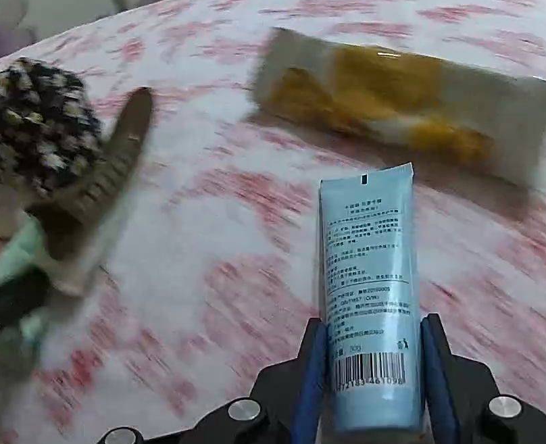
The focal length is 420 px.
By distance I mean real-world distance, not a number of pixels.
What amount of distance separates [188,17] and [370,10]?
16.5 centimetres

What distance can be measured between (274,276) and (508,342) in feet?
0.267

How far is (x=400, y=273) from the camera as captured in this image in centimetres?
11.0

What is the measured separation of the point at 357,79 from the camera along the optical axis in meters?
0.171

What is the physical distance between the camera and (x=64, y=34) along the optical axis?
1.451 feet

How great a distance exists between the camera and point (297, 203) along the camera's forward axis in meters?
0.165

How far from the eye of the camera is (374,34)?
240mm

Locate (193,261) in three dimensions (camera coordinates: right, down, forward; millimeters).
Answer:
(-31, 15, 160)

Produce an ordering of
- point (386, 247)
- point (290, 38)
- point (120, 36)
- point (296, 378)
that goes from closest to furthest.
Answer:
point (296, 378) < point (386, 247) < point (290, 38) < point (120, 36)

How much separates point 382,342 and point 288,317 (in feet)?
0.134

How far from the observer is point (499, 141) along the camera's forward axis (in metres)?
0.137

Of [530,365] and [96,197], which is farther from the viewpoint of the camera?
[96,197]

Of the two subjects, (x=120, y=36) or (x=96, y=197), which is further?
(x=120, y=36)

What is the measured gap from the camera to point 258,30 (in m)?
0.279

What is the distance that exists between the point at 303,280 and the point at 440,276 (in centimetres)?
4.7

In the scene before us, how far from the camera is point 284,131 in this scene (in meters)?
0.196

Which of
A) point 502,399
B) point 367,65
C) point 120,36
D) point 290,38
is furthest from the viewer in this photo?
point 120,36

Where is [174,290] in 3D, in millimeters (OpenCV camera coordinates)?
(-38, 25, 153)

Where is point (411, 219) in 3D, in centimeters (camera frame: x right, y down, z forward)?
(4.3, -0.1, 12.5)

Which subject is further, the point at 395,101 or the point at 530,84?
the point at 395,101

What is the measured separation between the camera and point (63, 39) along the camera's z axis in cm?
42.6

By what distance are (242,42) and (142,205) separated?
146mm

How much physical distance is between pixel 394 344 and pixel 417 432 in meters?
0.024
